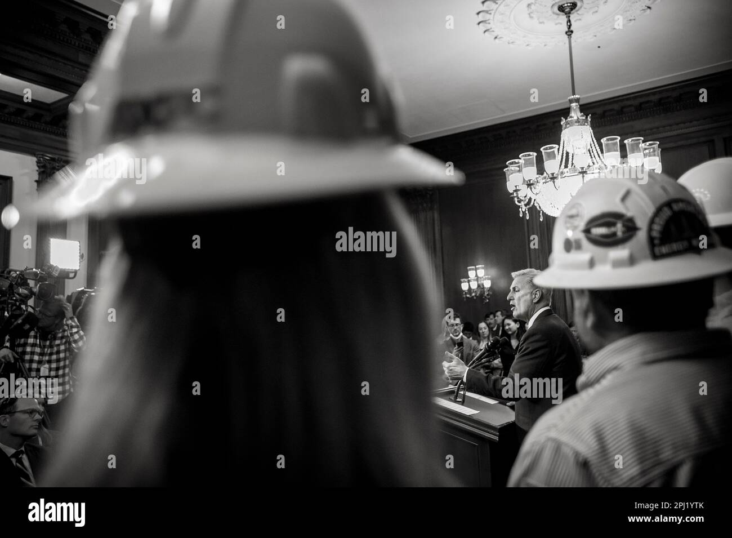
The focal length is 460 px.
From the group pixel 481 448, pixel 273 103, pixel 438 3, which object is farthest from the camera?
pixel 438 3

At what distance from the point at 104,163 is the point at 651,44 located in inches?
178

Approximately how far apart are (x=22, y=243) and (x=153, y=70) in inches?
157

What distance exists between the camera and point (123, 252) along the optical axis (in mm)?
566

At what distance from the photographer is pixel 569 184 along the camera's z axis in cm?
290

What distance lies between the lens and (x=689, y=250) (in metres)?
0.82

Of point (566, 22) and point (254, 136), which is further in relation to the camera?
point (566, 22)

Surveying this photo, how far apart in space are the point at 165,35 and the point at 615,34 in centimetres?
405

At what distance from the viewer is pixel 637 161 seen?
264cm

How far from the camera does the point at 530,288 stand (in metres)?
2.06

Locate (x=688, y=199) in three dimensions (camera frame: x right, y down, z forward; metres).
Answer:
(0.58, -0.13, 0.84)

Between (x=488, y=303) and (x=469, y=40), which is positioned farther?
(x=488, y=303)

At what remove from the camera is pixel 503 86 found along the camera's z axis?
446cm

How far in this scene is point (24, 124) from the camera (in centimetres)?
366

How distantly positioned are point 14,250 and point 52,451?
2645 mm

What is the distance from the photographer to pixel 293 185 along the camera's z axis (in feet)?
1.87

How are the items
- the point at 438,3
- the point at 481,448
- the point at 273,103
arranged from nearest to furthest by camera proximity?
the point at 273,103
the point at 481,448
the point at 438,3

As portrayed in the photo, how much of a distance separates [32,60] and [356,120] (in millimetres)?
2568

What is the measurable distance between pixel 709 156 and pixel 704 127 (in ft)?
0.97

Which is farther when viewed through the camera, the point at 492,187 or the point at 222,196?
the point at 492,187

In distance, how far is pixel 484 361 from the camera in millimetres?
2629

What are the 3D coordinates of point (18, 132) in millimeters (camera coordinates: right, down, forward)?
(-2738, -1073, 3637)

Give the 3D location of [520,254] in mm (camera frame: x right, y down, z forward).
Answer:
(1832, -174, 5492)
